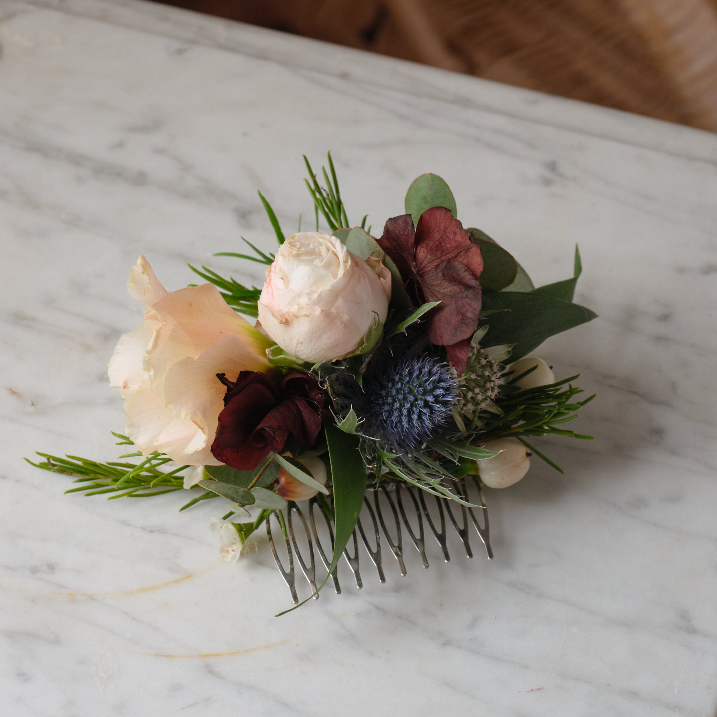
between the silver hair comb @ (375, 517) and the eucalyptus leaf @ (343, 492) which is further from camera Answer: silver hair comb
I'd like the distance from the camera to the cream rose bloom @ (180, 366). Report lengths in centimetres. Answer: 25.4
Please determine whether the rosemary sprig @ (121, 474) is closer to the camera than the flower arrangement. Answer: No
